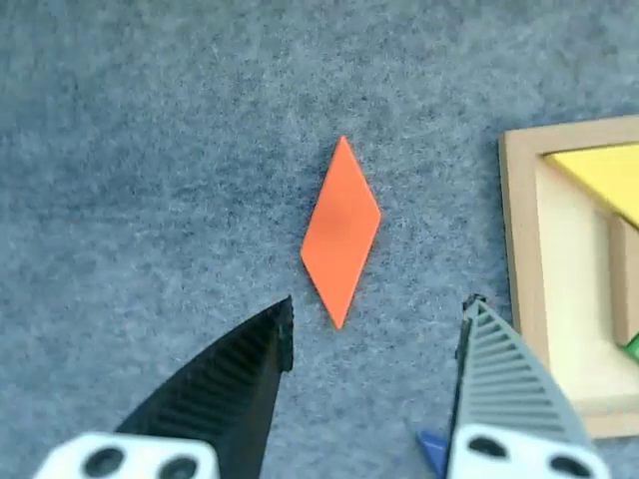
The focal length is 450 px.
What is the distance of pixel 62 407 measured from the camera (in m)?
0.20

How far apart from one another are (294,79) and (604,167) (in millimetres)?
117

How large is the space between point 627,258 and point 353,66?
12.2 cm

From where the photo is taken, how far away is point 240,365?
9.9 centimetres

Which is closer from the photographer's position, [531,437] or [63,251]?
[531,437]

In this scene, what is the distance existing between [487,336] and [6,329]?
199mm

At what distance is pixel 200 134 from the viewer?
0.18 meters

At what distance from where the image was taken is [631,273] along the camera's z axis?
6.44 inches

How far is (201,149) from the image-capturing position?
0.593ft

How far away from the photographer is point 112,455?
73 millimetres

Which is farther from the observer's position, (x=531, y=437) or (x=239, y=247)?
(x=239, y=247)

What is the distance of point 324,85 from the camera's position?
0.17 meters

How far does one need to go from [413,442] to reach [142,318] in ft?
0.41

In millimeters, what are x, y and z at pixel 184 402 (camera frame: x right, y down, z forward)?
(-26, 31, 87)

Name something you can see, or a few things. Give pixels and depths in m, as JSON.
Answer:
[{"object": "orange parallelogram", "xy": [341, 230], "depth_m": 0.173}, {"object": "tray", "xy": [519, 250], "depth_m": 0.167}]

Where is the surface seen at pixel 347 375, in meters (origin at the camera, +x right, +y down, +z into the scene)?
(0.012, 0.055, 0.185)

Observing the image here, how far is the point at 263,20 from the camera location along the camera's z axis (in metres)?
0.17

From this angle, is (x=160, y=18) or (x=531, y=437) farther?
(x=160, y=18)
